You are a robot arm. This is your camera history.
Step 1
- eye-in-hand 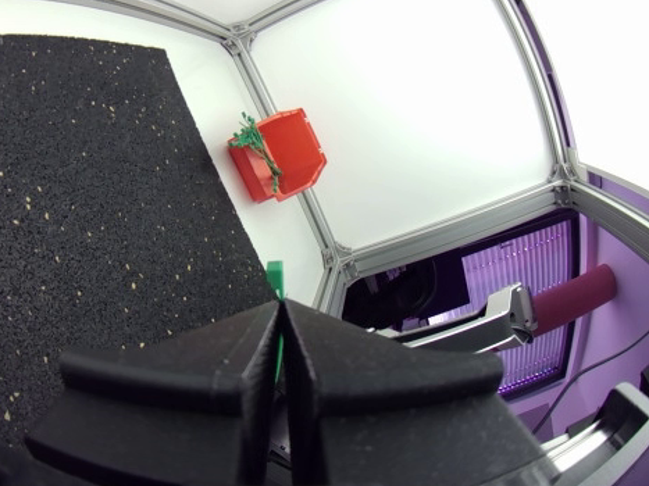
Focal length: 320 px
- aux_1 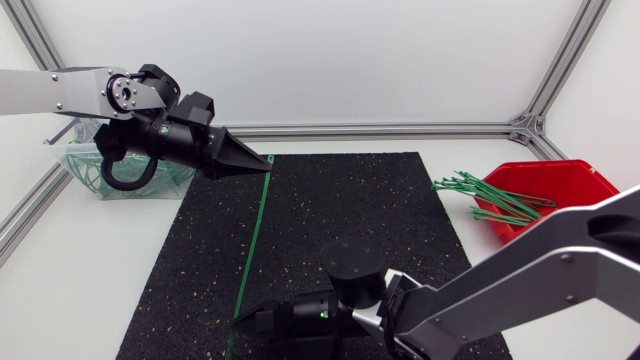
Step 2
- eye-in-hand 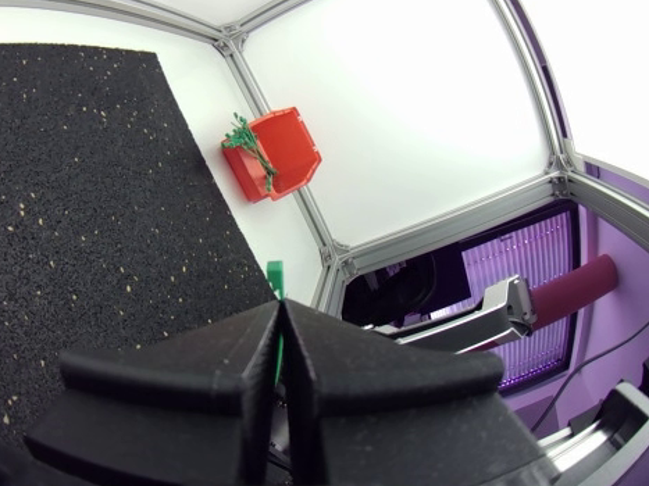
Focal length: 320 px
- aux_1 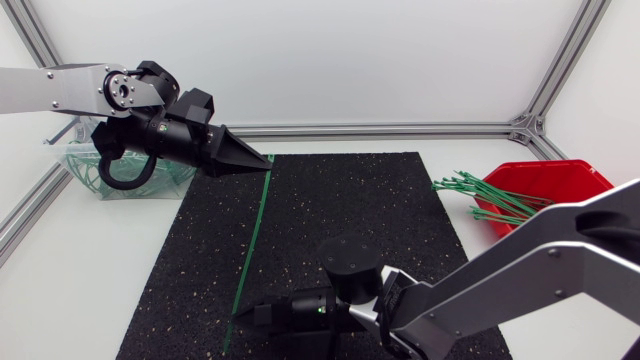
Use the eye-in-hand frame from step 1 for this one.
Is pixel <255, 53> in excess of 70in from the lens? Nope.
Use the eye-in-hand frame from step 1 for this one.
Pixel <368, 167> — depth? Approximately 32.4in.
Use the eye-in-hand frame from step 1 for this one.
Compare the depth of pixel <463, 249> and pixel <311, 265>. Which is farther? Pixel <463, 249>.
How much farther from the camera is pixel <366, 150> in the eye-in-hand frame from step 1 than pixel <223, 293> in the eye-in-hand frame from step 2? 15.6in.
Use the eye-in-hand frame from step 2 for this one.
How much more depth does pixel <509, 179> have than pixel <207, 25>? Approximately 7.8in.
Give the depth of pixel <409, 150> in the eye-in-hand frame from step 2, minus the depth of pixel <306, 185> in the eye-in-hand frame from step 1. 8.7in.
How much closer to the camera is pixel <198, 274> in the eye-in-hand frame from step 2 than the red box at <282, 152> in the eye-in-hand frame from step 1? 13.4in.
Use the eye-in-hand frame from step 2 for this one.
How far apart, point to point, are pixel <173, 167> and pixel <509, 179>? Approximately 33.0in.
